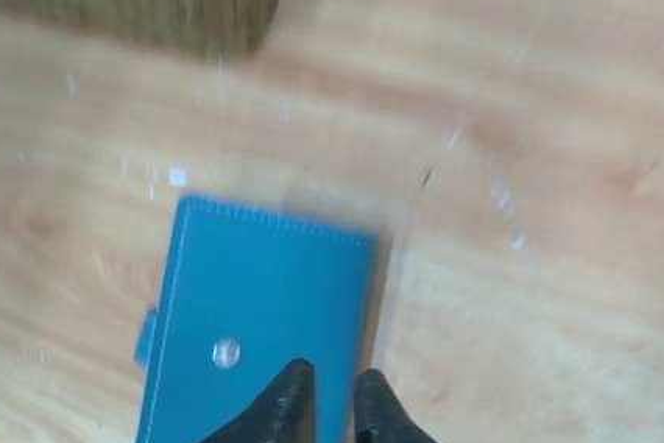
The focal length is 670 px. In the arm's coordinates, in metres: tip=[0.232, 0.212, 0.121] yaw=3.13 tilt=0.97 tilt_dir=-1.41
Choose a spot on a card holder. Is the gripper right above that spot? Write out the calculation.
Card holder: at (267, 272)
Going straight down, the gripper lands at: (415, 364)
Error right in the image: about -0.044 m
Error up in the image: about 0.032 m
Image right, in the arm's axes = (cos(yaw), sin(yaw)) = (cos(3.13), sin(3.13)) = (-1.000, 0.012)
Image up, in the arm's axes = (-sin(yaw), cos(yaw)) = (-0.012, -1.000)
Move = error right * image right + error up * image up = -0.044 * (-1.000, 0.012) + 0.032 * (-0.012, -1.000) = (0.044, -0.033) m
Goal = tip + move = (0.232, 0.212) + (0.044, -0.033) = (0.276, 0.179) m
Length of the move = sqrt(0.044^2 + (-0.033)^2) = 0.055 m
Lined up (within 0.02 m)? 0.055 >= 0.02, so no
